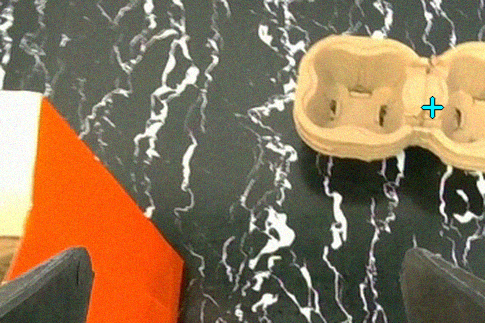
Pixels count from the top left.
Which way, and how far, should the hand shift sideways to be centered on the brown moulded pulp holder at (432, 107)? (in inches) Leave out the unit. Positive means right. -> 5.9
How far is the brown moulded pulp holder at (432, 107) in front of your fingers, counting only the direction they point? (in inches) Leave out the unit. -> 9.8
